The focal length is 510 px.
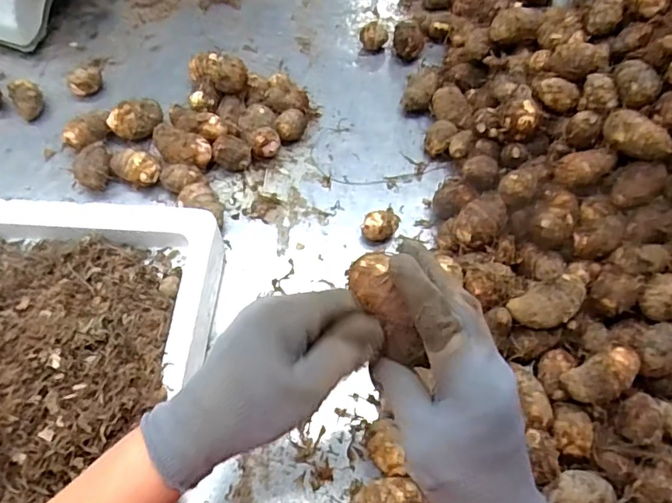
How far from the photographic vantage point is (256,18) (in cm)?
81.8

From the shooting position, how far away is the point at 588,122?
56.3cm

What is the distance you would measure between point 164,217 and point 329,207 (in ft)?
0.645

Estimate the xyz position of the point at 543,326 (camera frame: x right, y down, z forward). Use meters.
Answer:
(0.203, 0.074, 0.498)

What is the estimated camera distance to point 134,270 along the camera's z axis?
50.4cm

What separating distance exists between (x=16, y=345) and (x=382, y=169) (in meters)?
0.451

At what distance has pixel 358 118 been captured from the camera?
2.347 feet

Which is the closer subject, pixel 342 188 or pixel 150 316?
pixel 150 316

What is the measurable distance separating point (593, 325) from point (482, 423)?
1.009 feet

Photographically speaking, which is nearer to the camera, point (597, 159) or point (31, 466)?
point (31, 466)

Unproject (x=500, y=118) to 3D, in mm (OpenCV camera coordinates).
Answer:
(194, -156, 599)

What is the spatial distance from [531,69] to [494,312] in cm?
33.7

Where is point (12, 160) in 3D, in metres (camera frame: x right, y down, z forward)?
(-0.423, -0.119, 0.664)

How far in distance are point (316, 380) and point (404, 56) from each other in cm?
62.7

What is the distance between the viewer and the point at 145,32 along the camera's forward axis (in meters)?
0.799

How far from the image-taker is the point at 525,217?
57.2 cm

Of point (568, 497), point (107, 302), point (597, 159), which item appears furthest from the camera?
point (597, 159)

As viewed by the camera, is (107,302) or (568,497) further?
(107,302)

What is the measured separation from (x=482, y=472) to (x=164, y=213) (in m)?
0.415

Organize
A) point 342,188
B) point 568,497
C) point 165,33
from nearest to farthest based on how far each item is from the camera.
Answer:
point 568,497
point 342,188
point 165,33

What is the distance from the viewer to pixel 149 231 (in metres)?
0.543

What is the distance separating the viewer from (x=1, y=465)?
1.284 ft

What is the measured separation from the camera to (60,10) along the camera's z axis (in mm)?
815
